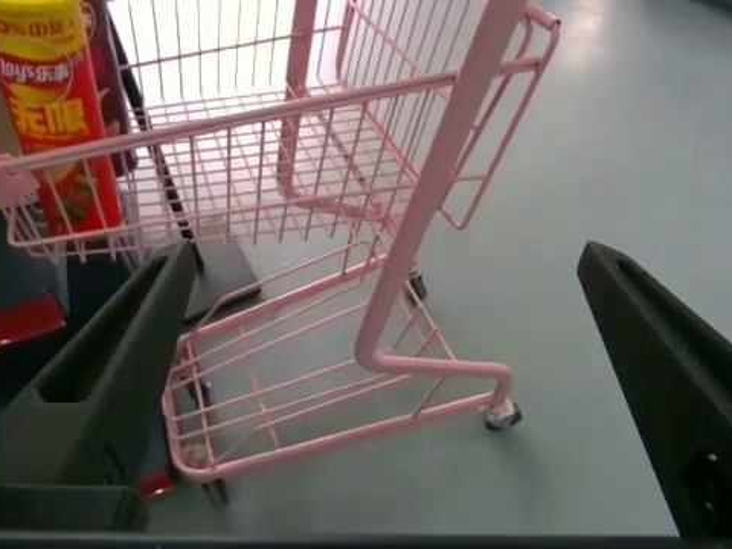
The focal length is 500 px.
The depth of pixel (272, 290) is 1.19 m.
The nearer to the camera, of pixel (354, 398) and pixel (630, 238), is pixel (354, 398).
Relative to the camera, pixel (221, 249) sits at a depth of 1.25 m.
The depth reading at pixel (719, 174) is 1.53 m.
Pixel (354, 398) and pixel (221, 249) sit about 0.53 m from each other.
